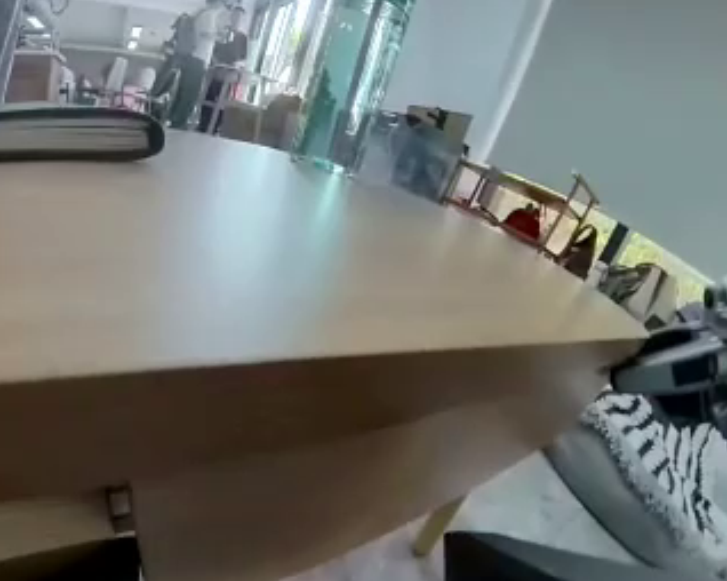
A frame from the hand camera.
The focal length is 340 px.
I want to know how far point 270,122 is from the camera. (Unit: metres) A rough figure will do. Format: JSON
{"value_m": 3.4}
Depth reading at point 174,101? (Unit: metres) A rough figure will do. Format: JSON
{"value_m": 3.0}
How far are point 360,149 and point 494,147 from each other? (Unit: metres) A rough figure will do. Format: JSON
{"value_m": 2.1}
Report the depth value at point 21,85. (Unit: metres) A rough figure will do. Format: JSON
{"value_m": 1.2}
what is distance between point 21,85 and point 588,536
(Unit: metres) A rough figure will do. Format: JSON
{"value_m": 2.9}
